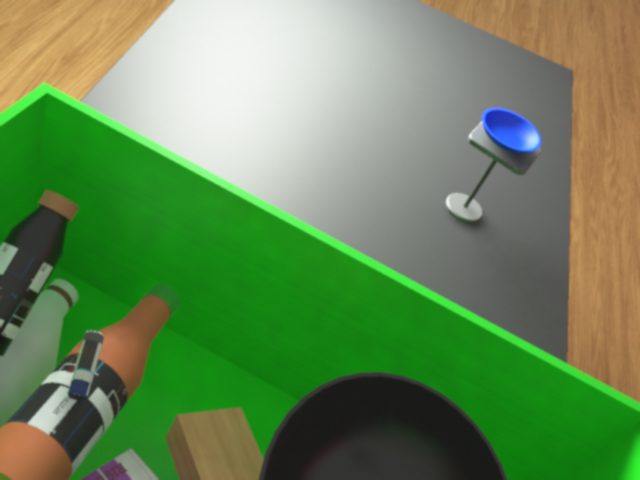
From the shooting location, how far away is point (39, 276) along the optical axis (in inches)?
24.38

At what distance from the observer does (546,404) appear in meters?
0.678

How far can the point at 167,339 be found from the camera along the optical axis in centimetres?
80.3

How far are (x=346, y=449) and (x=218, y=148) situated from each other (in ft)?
1.849

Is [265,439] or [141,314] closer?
[141,314]

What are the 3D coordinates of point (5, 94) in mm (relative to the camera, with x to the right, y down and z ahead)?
(-932, -431, 2286)

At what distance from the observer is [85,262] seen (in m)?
0.797

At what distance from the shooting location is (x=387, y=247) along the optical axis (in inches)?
39.85

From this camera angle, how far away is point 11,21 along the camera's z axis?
8.282ft

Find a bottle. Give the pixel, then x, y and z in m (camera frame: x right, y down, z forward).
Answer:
(30, 261), at (-0.230, 0.017, 0.612)

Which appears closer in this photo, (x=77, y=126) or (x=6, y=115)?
(x=6, y=115)

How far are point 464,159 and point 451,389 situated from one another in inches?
22.49

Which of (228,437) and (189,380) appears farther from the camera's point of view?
(189,380)

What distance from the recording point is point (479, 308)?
990 mm

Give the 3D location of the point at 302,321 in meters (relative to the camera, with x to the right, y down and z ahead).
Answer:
(-0.017, 0.077, 0.730)

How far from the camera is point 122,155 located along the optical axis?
2.249 ft

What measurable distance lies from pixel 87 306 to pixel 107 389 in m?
0.234

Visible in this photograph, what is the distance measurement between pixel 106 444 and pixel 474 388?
34.0 cm
